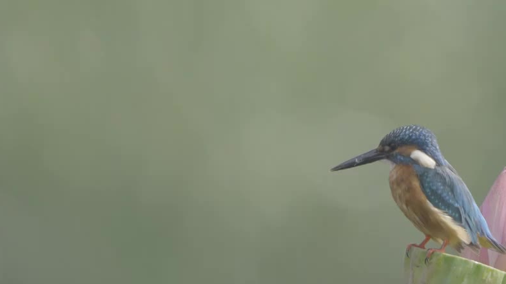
The estimated depth of the kingfisher located at (429, 191) from the camera is 84 cm.
The real-world width of the kingfisher located at (429, 191) is close to 5 cm.
